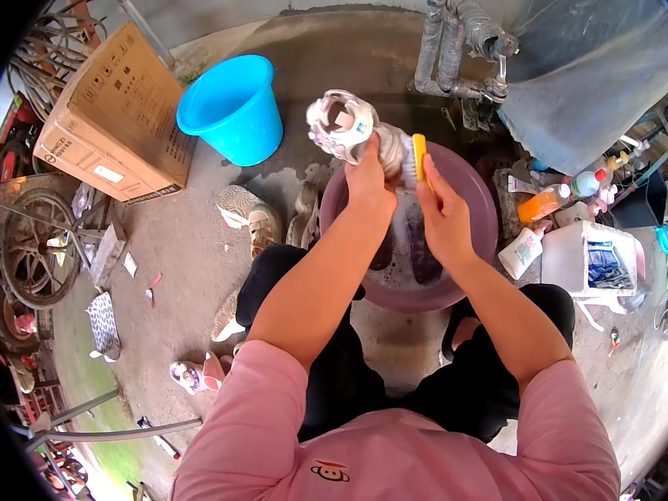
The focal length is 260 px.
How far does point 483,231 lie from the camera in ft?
1.853

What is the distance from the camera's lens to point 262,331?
255 mm

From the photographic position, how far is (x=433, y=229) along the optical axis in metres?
0.273

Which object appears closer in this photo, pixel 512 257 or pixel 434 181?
pixel 434 181

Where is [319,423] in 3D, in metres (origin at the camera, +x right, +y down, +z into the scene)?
(-0.027, 0.248, 0.306)

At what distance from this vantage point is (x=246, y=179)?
879mm

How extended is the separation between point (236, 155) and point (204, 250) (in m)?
0.354

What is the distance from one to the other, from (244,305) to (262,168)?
2.249 feet

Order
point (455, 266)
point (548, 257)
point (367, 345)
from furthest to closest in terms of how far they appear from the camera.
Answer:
1. point (367, 345)
2. point (548, 257)
3. point (455, 266)

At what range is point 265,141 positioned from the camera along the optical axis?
76.8cm

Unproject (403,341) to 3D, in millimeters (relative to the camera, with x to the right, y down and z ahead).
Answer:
(205, 276, 716)

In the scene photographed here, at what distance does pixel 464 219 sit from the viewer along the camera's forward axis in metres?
0.265

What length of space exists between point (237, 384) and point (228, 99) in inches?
27.51

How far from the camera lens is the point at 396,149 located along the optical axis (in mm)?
289

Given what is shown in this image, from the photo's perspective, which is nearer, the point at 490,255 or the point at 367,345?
the point at 490,255

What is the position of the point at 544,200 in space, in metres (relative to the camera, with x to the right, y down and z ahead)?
(0.467, -0.108, 0.420)

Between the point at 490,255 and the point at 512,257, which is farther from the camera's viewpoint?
the point at 490,255

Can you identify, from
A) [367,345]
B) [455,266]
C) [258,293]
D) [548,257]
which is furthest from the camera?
[367,345]

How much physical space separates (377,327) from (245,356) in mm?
557

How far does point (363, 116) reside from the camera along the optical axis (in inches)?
10.23

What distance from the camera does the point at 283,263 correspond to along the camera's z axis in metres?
0.309

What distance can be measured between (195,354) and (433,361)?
822 millimetres

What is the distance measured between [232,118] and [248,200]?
0.961 ft
